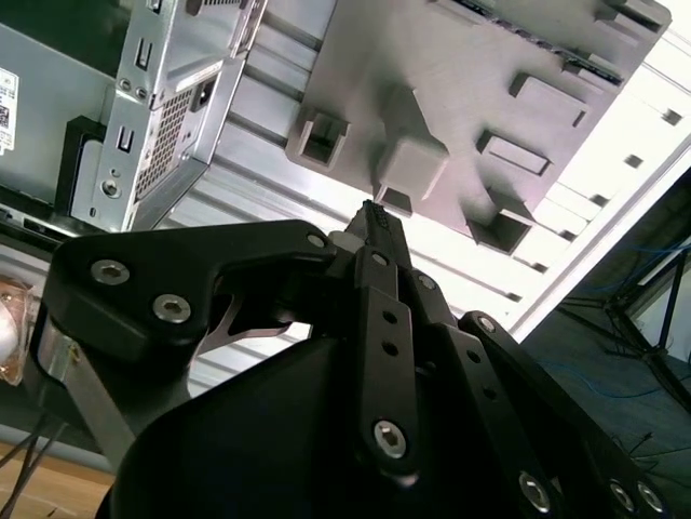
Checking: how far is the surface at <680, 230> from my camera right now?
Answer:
120.6 centimeters.
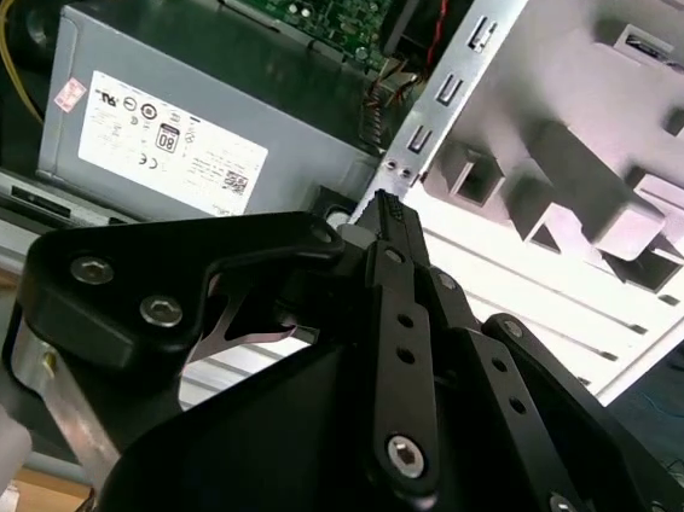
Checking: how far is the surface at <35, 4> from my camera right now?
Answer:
32.5 centimeters.
